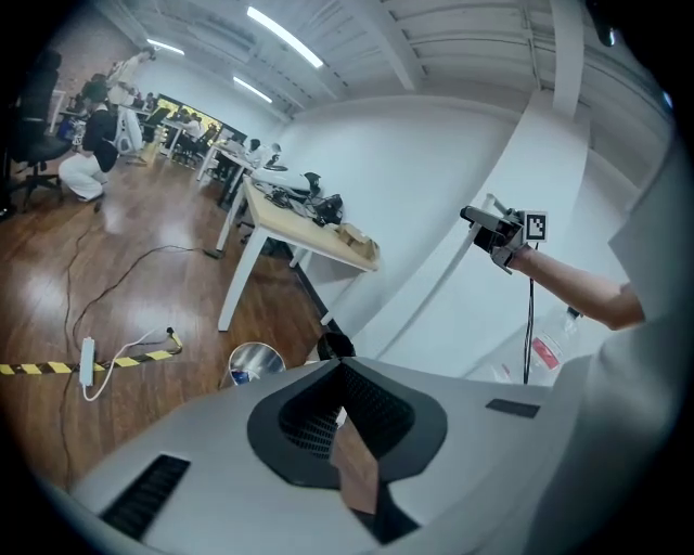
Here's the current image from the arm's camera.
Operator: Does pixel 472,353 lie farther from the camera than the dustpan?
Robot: not found
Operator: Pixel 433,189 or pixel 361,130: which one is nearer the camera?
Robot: pixel 433,189
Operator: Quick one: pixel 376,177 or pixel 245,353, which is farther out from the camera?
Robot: pixel 376,177
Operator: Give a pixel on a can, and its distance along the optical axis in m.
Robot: 252,361, 0.7 metres
